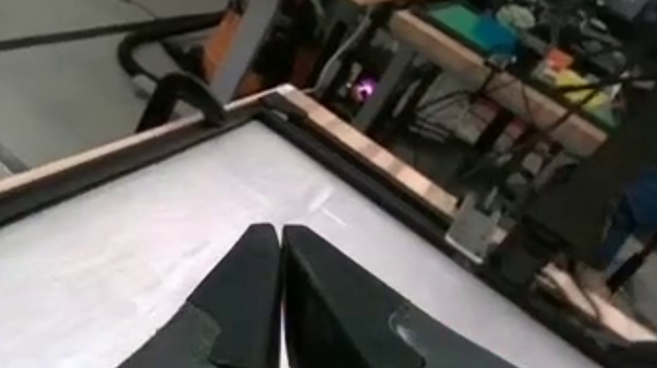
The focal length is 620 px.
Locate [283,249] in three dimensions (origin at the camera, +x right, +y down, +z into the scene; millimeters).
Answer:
(-7, 10, 97)

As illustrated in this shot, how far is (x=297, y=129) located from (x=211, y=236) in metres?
0.31

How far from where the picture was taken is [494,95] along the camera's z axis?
6.639 ft

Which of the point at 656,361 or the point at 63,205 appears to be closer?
the point at 63,205

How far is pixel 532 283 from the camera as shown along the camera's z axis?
0.79 meters

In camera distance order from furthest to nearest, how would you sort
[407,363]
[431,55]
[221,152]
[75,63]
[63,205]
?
[75,63] > [431,55] > [221,152] > [63,205] > [407,363]

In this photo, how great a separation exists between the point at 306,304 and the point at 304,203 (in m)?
0.64

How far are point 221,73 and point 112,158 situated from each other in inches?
77.11

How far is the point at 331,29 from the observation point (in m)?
2.83

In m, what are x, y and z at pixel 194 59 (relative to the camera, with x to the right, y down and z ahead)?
(-0.683, -0.633, 3.044)

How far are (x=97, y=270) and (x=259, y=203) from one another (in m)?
0.24

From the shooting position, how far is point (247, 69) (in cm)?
243.5

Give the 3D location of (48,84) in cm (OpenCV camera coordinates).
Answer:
(-111.2, -39.5, 228.5)

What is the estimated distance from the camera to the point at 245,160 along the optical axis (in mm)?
727

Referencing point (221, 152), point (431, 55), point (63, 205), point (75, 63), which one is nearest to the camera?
point (63, 205)

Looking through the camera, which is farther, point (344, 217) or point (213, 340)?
point (344, 217)

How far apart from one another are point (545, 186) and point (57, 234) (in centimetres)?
50.9

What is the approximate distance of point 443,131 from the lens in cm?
322.6

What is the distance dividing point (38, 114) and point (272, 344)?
2.29 m

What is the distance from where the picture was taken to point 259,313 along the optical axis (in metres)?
0.07

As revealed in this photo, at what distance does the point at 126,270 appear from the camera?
1.555 ft

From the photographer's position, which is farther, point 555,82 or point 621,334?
point 555,82

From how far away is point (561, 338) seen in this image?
76.7 cm
